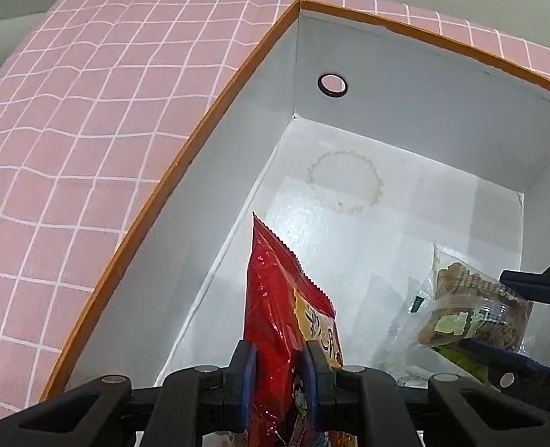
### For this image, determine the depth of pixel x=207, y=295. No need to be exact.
Its depth is about 27 centimeters.

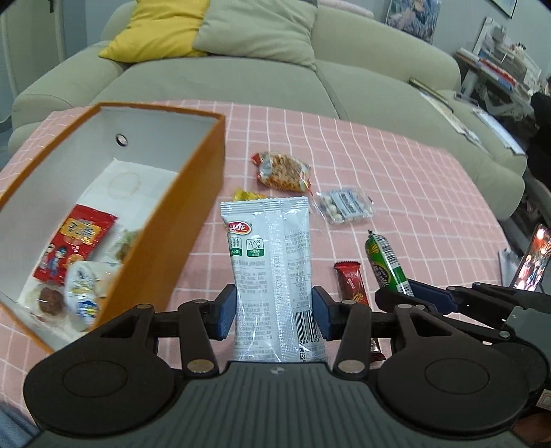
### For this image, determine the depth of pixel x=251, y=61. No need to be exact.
Its depth is about 71 centimeters.

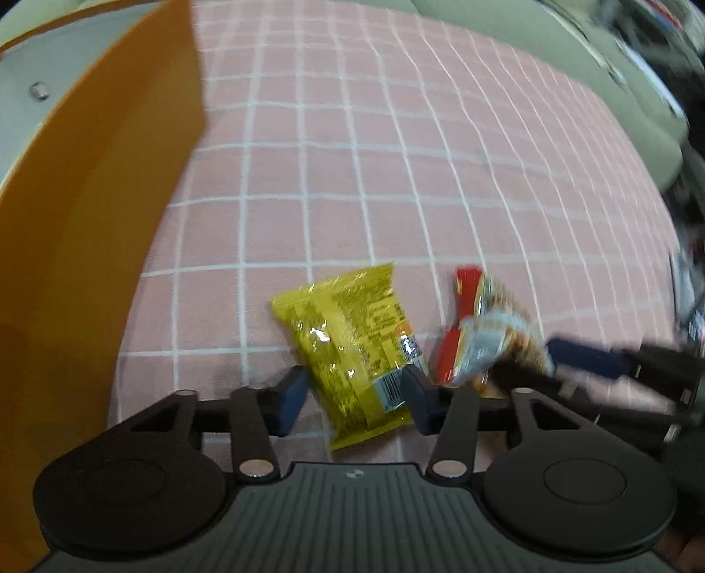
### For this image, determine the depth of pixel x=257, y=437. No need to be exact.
Its depth is about 7 centimeters.

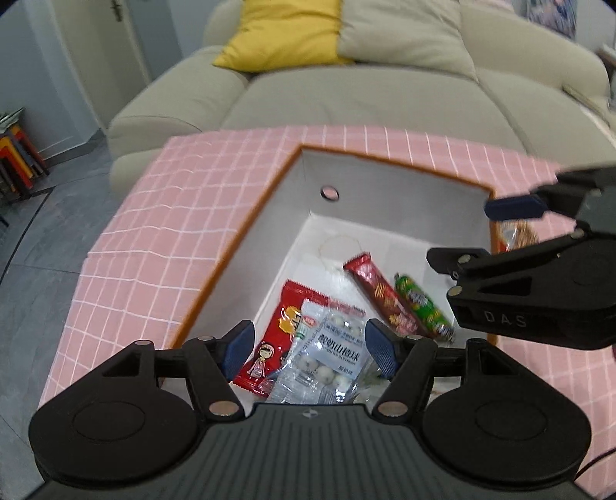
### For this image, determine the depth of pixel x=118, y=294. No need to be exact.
Its depth is about 33 centimeters.

